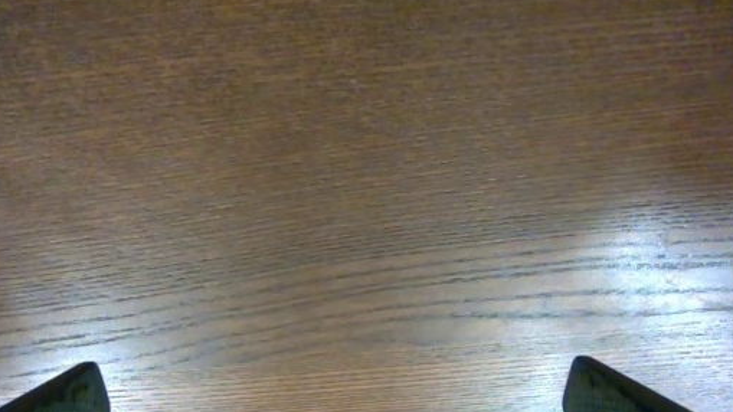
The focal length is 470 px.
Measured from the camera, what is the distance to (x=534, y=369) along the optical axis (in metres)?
0.20

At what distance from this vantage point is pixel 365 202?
165 mm

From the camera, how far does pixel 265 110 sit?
0.495 feet

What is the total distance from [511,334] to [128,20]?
0.18 m

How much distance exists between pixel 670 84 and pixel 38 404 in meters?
0.19

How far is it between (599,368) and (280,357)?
13.0 centimetres

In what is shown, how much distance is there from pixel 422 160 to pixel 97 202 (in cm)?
11.4

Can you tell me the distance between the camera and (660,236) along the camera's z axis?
7.01 inches

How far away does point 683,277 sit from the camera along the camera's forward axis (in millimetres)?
185

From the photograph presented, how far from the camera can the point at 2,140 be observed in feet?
0.48

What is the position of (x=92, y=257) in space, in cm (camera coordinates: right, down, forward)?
(-10.0, 1.9, 16.4)

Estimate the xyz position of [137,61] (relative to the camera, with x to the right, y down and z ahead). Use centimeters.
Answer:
(-7.1, -4.5, 14.2)

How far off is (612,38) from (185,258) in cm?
16.1

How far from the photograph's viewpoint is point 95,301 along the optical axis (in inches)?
6.73

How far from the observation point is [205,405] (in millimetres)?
192

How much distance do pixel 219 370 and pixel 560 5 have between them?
0.18 meters

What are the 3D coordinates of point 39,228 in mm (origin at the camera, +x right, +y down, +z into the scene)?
(-117, 8, 159)

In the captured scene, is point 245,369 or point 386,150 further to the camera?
point 245,369

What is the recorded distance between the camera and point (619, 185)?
0.555ft

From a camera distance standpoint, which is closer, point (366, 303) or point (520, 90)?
point (520, 90)
